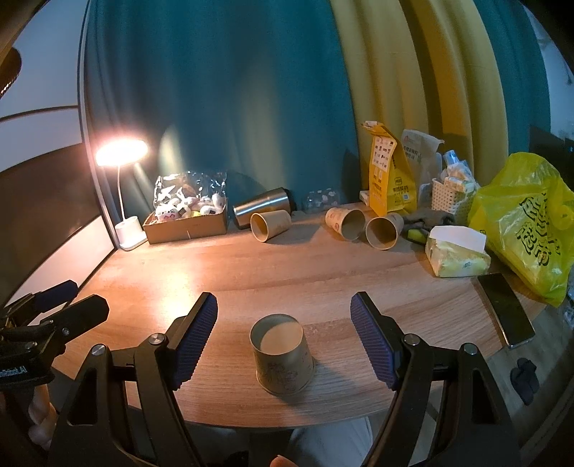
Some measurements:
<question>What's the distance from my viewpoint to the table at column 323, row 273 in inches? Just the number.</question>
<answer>15.8</answer>
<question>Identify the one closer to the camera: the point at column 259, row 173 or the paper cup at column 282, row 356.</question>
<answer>paper cup at column 282, row 356</answer>
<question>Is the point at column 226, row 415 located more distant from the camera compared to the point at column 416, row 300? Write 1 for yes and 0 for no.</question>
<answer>0</answer>
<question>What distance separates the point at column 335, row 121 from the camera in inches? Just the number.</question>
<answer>23.0</answer>
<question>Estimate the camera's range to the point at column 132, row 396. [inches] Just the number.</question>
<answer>7.3</answer>
